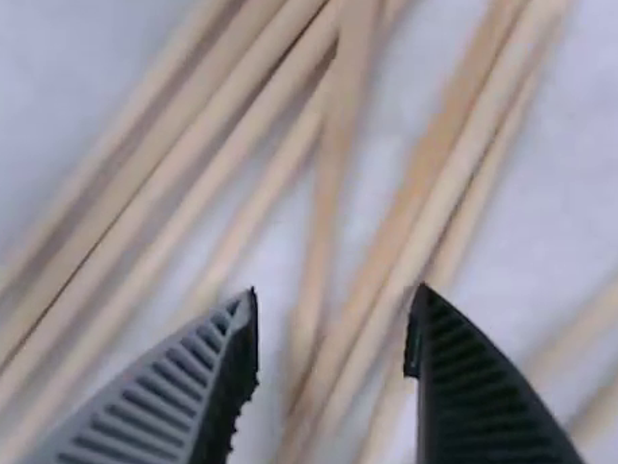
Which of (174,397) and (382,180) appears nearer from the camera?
(174,397)

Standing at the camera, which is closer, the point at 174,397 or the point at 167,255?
the point at 174,397

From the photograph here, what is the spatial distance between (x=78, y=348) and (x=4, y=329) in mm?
18

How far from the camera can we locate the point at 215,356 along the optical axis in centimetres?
11.0

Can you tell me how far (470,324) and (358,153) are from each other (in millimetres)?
43

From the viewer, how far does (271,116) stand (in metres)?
0.128

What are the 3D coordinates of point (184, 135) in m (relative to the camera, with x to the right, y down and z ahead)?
(-0.027, -0.021, 0.131)

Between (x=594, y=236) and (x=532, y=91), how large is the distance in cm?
3.6

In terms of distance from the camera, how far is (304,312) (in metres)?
0.144

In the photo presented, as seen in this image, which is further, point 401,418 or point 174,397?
point 401,418

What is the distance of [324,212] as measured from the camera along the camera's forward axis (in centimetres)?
13.5

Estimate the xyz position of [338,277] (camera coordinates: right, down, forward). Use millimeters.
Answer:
(7, 11, 147)

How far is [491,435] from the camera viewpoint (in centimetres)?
9.4

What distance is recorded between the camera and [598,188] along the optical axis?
133mm

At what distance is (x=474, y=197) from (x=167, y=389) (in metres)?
0.075

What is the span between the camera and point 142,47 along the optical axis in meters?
0.125

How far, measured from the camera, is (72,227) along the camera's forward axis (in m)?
0.138

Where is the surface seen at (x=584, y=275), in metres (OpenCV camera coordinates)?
(0.061, 0.010, 0.141)

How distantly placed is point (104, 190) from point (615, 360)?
4.87 inches

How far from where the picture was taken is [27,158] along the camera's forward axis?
134 millimetres

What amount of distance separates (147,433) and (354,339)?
0.205 ft
